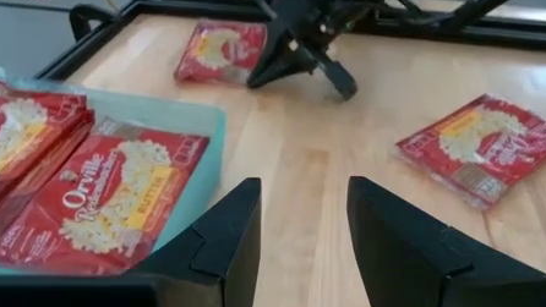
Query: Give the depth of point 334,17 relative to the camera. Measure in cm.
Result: 43.3 cm
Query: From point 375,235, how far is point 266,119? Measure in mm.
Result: 368 mm
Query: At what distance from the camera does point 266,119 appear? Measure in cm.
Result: 44.9 cm
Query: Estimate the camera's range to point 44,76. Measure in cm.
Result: 47.8 cm
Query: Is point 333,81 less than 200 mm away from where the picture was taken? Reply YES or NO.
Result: NO
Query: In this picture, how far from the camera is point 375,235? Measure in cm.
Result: 8.6 cm
